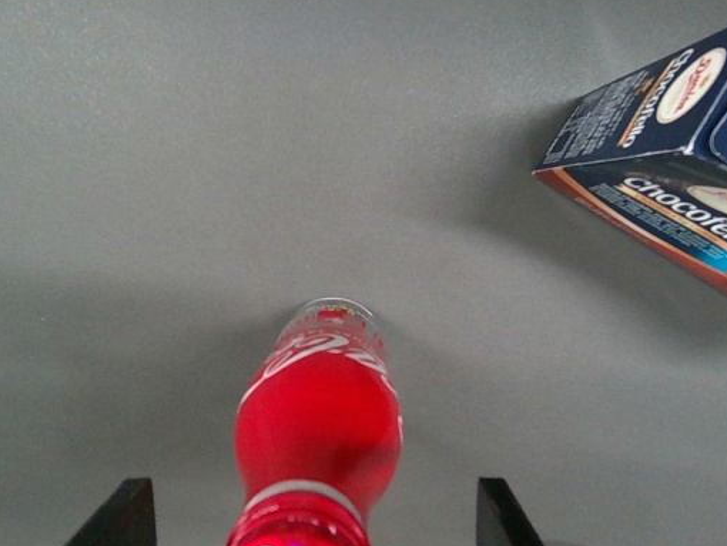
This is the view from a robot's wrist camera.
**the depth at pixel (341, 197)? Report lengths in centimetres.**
27.0 centimetres

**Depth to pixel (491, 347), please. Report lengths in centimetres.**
28.2 centimetres

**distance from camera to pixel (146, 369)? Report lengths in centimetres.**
27.5 centimetres

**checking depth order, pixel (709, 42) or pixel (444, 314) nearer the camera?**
pixel (709, 42)

